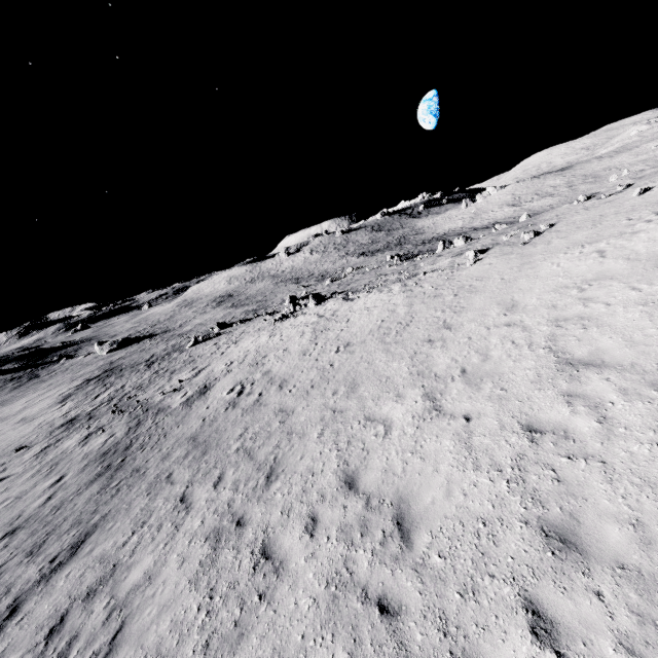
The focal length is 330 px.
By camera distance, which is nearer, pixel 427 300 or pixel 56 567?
pixel 56 567

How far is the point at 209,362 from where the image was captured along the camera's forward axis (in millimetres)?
26203

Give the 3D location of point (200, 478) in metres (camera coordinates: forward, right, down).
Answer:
(10.20, -3.97, 4.64)

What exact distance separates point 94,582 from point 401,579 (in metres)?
7.51

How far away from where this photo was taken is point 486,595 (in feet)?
14.6

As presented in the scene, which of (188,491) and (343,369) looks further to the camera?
(343,369)

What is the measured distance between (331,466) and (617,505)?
5.44m

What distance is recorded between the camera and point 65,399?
34.6m

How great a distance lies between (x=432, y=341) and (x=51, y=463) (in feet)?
64.4

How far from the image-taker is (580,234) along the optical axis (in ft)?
43.5

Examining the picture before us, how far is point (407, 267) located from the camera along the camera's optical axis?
29.9 m

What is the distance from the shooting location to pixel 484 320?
11.2 meters

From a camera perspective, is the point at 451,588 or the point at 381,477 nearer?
the point at 451,588

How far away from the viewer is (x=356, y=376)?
12219mm

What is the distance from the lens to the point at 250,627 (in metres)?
5.40

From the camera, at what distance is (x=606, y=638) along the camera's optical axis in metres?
3.61

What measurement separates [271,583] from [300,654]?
137cm

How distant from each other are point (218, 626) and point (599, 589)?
18.9ft

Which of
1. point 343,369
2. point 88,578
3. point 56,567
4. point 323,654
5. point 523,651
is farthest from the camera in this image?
point 343,369

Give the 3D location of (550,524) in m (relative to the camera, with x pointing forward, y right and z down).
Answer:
(4.85, 3.26, 2.89)

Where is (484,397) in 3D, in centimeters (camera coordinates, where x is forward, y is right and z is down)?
(791, 374, 164)

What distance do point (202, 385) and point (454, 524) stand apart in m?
17.7

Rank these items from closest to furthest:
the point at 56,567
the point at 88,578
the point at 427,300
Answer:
the point at 88,578 < the point at 56,567 < the point at 427,300
